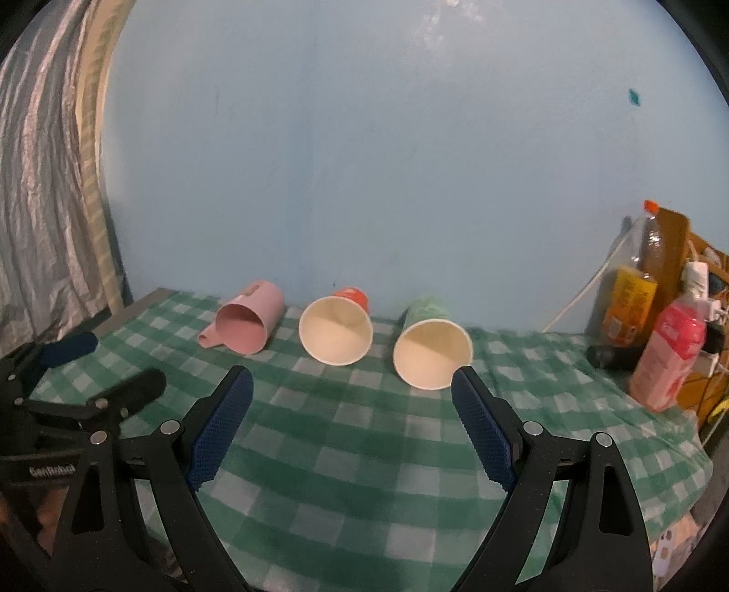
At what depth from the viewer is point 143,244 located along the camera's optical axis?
48.2cm

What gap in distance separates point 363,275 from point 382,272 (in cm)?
2.9

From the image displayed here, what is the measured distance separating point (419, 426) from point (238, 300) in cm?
24.5

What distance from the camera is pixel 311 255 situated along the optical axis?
0.43 m

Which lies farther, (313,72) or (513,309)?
(513,309)

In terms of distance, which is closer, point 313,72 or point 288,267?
point 313,72

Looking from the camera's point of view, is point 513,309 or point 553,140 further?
point 513,309

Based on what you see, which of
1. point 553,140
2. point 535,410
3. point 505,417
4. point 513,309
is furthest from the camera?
point 513,309

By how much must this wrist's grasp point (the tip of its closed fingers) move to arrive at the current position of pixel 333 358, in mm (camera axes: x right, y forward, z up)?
(-25, 206, -40)

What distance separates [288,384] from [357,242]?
22.4 centimetres

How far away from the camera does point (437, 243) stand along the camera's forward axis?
0.39 m

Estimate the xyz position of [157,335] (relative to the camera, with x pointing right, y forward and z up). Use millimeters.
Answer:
(-301, 352, -61)

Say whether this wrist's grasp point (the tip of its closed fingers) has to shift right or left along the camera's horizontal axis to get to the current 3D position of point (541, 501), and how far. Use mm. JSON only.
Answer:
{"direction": "right", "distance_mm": 42}

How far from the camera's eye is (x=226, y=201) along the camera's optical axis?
1.363 feet

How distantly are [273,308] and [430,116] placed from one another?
339 mm

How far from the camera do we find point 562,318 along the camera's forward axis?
0.39m

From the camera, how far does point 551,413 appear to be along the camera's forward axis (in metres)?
0.24

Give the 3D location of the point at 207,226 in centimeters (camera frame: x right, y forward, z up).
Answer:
(-25.9, 43.9, 12.3)

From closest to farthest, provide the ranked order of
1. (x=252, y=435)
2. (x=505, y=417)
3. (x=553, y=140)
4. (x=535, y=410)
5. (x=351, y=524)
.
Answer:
(x=505, y=417), (x=351, y=524), (x=252, y=435), (x=535, y=410), (x=553, y=140)

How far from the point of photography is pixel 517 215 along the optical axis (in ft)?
1.14

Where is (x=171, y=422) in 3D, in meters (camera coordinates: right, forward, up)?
(-0.056, 0.067, -0.039)

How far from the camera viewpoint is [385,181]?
1.200 ft

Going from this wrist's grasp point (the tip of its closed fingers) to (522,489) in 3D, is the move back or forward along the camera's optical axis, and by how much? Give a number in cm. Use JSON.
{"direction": "back", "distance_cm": 8.4}

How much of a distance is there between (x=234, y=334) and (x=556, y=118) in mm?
562

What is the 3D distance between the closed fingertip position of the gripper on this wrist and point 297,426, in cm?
15.0

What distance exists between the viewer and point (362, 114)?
13.05 inches

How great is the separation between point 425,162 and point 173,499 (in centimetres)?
40.5
